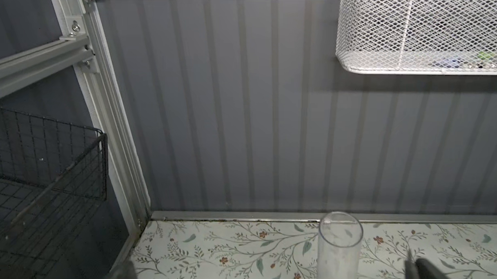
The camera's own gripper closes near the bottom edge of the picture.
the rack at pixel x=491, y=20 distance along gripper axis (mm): 319
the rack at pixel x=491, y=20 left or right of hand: right
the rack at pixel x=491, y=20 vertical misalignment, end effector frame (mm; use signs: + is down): -33
